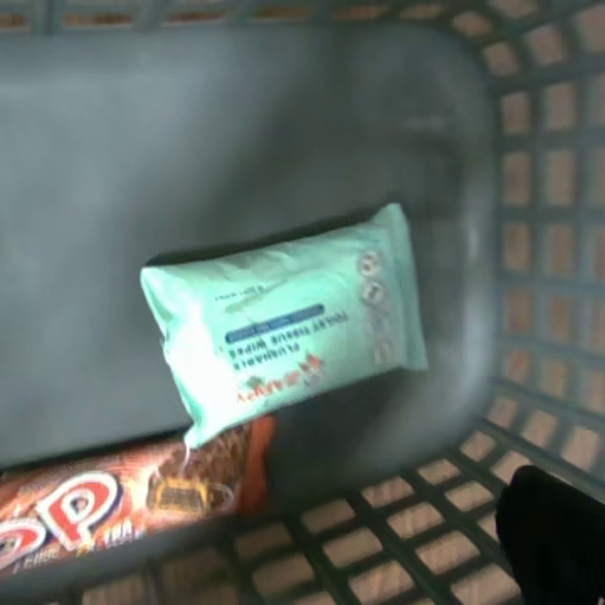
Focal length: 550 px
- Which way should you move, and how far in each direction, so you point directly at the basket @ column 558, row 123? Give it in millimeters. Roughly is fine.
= 146 right, 37 up
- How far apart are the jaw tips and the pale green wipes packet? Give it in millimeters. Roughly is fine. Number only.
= 154
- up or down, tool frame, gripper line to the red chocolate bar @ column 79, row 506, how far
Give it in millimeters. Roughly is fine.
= 109 down
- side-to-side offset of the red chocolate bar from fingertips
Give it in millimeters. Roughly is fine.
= 69 left
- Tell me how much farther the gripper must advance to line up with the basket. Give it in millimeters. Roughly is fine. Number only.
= 189
